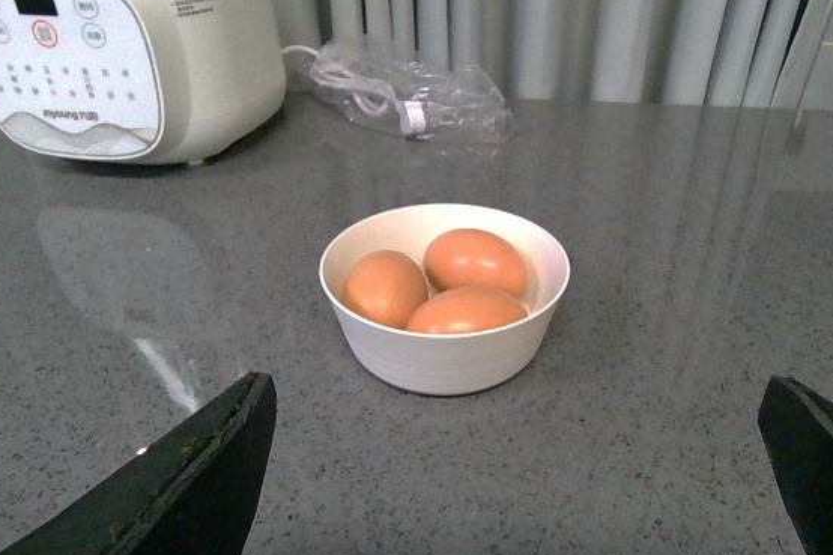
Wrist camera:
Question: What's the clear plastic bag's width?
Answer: 70 millimetres

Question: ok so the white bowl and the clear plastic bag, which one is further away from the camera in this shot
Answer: the clear plastic bag

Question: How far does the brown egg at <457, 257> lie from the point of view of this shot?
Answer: 306 millimetres

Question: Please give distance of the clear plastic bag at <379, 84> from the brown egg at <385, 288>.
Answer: 369 millimetres

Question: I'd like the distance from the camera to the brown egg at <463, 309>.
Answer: 257 millimetres

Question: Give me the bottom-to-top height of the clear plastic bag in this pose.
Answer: 60 millimetres

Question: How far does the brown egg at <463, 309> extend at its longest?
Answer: 47 millimetres

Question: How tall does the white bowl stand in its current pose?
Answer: 45 millimetres

